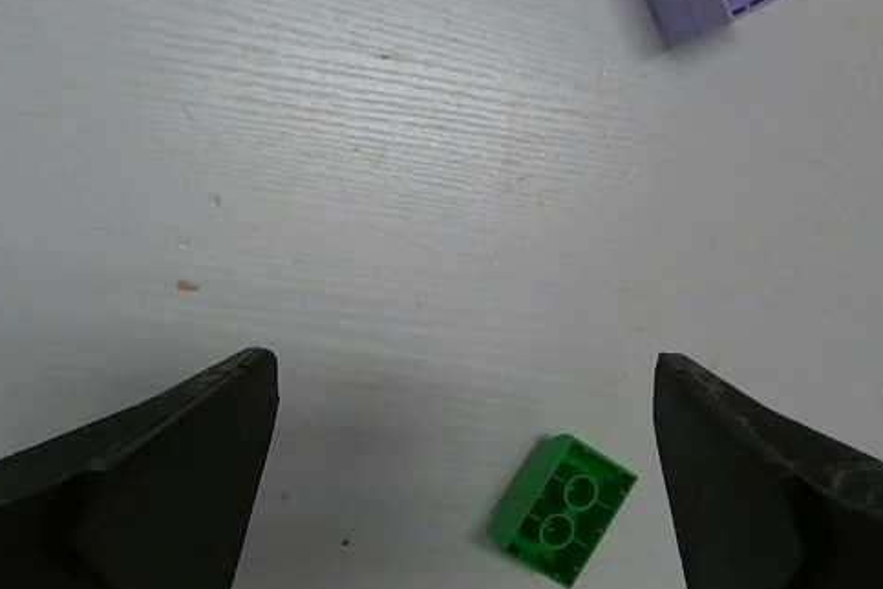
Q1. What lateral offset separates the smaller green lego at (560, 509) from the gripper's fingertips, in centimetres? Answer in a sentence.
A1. With respect to the gripper tips, the lateral displacement of the smaller green lego at (560, 509) is 3.1 cm to the right.

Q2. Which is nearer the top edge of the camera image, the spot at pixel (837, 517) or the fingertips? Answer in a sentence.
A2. The fingertips are nearer the top of the camera image than the spot at pixel (837, 517).

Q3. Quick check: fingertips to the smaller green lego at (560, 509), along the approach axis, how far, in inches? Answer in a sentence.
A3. For the fingertips to be even with the smaller green lego at (560, 509), the arm must advance 0.7 in.

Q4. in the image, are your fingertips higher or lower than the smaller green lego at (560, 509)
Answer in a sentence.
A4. In the image, the fingertips appear higher than the smaller green lego at (560, 509).

